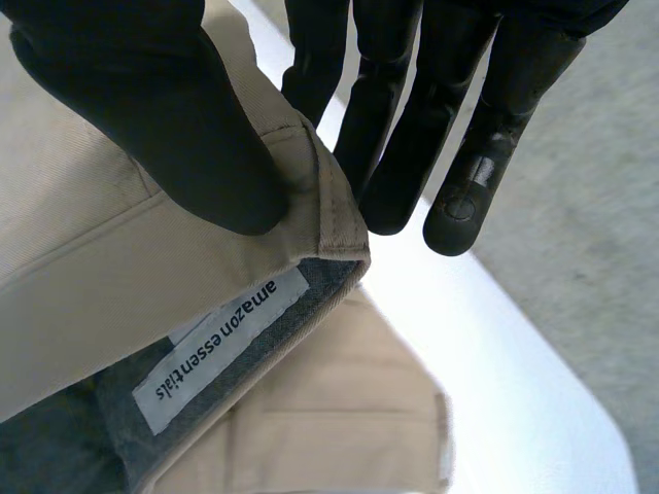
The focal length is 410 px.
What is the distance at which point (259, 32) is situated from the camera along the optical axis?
74.3 centimetres

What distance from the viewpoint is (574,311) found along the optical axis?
64.5cm

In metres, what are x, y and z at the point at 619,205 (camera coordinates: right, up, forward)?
(0.428, 0.056, 0.585)

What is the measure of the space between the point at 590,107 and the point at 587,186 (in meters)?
0.11

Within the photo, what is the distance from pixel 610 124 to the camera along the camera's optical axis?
571mm

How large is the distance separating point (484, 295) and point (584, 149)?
26.0 centimetres

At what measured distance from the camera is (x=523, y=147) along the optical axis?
2.071 feet

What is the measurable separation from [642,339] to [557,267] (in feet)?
0.51

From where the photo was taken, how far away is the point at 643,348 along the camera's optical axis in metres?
0.61

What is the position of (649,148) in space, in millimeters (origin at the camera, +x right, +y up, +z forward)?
(447, 131, 555)

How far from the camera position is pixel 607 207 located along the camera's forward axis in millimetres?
594

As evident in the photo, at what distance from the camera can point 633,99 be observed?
55.2 cm

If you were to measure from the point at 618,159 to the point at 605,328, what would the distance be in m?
0.26

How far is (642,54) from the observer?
53.9 centimetres
